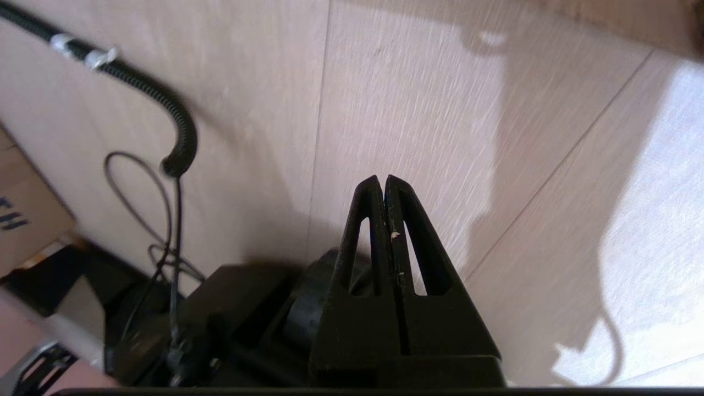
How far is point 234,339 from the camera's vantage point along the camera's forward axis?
36.3 centimetres

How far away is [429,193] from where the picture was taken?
0.993 feet

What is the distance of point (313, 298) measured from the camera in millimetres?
366

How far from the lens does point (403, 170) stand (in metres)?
0.300

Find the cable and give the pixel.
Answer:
[182,132]
